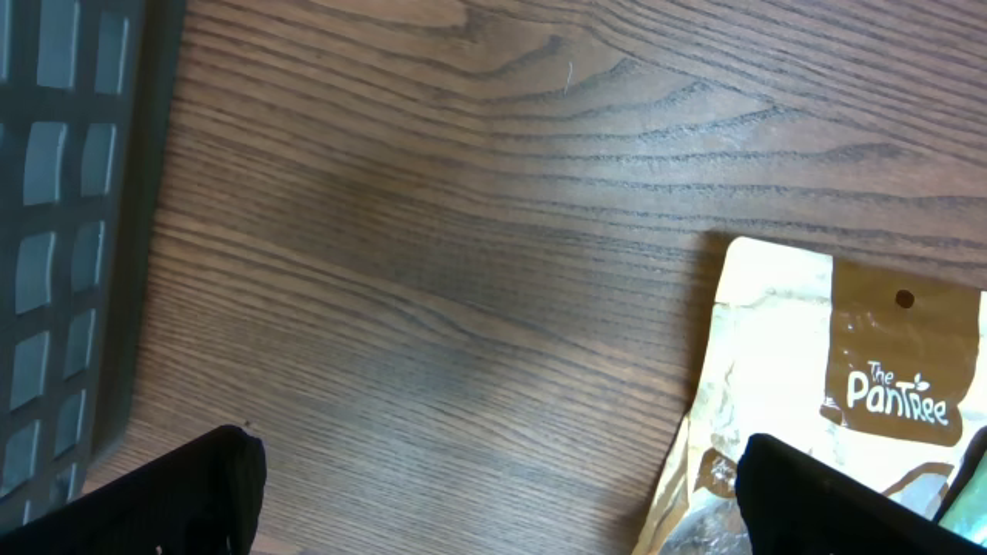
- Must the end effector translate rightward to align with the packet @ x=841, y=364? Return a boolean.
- true
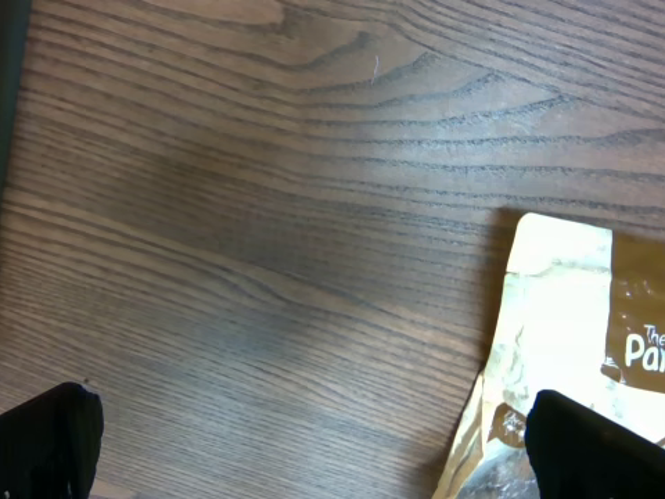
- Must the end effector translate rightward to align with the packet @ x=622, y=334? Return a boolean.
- true
